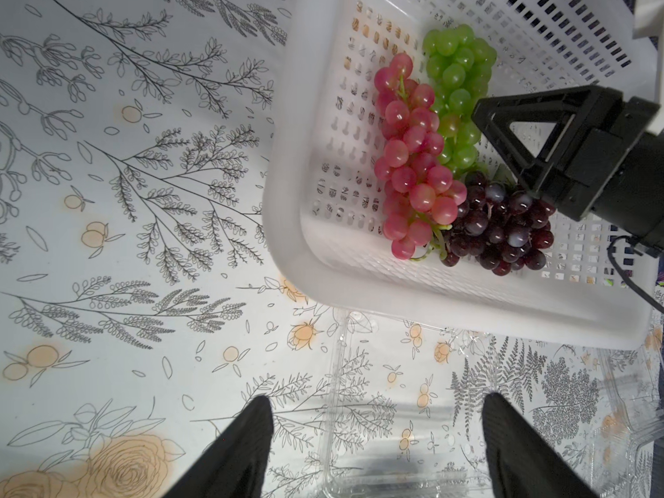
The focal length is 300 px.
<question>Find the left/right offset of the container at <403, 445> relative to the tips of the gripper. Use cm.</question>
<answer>Right: 3 cm.</answer>
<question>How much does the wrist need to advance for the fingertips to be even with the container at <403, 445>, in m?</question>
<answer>0.10 m.</answer>
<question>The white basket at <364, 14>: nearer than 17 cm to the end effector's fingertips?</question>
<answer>No.</answer>
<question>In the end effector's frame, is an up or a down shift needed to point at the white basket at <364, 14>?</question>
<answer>Up.</answer>
